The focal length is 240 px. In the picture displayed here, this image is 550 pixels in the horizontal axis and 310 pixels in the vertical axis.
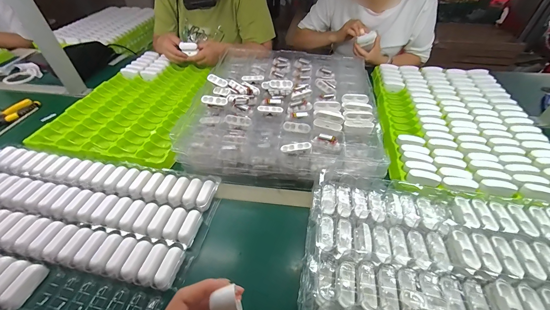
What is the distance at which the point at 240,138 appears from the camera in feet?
1.864

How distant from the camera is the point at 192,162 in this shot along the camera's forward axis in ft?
1.750

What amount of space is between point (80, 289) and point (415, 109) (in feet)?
2.850

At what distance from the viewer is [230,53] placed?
770 mm

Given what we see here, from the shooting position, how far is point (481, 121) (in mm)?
649

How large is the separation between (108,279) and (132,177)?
206 mm

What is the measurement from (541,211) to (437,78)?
52.2 centimetres

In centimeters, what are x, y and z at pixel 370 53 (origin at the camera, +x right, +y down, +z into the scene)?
(33.9, -36.2, 85.1)

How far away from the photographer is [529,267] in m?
0.364

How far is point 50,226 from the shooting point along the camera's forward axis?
445 mm

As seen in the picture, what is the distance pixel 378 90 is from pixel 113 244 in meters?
0.815

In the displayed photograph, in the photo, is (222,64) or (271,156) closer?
(271,156)

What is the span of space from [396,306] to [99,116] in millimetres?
872

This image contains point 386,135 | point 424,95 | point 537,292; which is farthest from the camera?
point 424,95

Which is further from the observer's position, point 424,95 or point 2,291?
point 424,95

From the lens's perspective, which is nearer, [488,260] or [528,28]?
[488,260]

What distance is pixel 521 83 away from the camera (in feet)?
2.767

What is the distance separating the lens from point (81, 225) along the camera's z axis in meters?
0.451

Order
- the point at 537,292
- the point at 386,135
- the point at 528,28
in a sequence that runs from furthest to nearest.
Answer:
the point at 528,28 > the point at 386,135 > the point at 537,292

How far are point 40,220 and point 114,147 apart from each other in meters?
0.209

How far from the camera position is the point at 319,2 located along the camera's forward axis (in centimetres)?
93.3

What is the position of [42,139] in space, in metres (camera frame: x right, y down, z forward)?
(-0.629, -0.043, 0.646)

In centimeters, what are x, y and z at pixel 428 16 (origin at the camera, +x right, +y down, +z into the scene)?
(51.2, -46.2, 79.4)
